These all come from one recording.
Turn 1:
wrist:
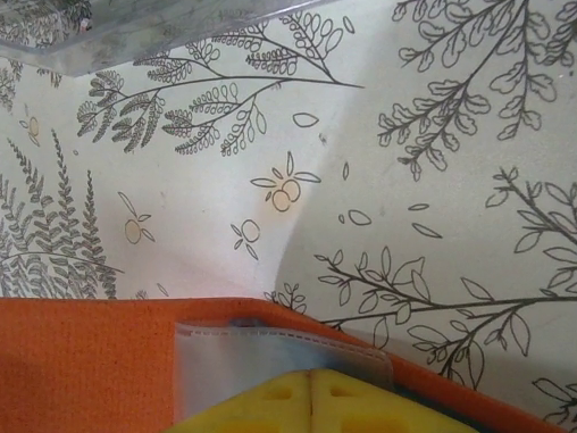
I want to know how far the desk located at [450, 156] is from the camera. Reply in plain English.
Roughly 7.5 cm from the viewpoint.

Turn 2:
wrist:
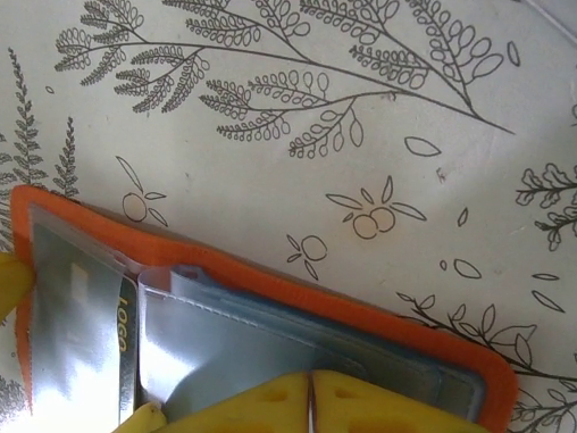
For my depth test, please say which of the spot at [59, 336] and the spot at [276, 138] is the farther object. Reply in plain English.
That would be the spot at [59, 336].

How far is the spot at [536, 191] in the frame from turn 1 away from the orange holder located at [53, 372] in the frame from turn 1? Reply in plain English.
Straight line: 10.4 cm.

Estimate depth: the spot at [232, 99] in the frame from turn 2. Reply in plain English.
About 9.5 cm from the camera.

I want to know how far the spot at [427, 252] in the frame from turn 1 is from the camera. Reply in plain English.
The spot at [427, 252] in the frame from turn 1 sits about 8.0 cm away.

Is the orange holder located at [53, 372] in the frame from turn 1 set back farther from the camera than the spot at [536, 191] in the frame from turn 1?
yes

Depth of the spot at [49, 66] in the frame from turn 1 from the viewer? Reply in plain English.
About 16.3 cm from the camera.

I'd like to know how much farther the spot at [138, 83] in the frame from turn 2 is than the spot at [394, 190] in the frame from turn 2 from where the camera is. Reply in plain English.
Just about 2.5 cm.

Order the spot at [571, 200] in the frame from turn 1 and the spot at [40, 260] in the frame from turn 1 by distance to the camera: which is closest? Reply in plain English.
Closer: the spot at [571, 200] in the frame from turn 1

